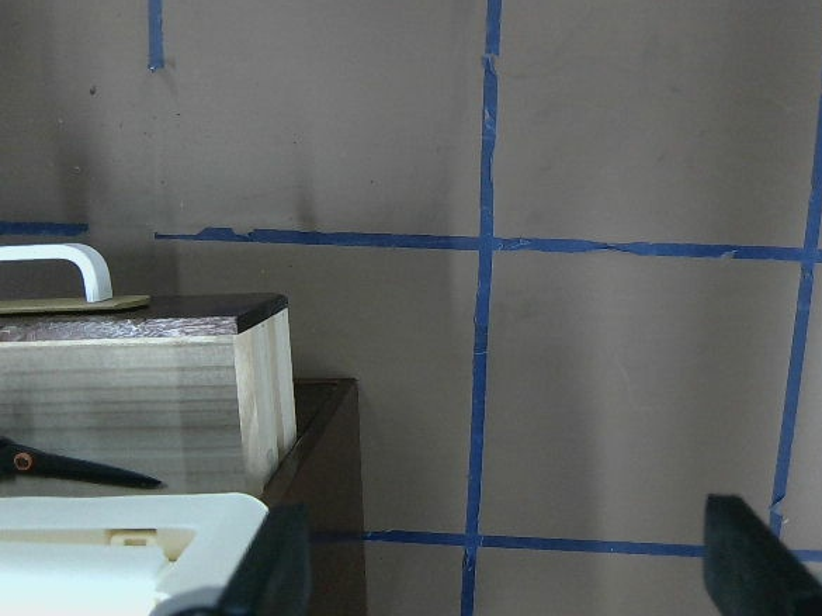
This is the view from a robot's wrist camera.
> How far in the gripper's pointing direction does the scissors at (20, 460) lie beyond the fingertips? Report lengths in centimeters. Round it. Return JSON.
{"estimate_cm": 18}
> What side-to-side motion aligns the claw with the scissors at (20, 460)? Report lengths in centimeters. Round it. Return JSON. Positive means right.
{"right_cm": -24}
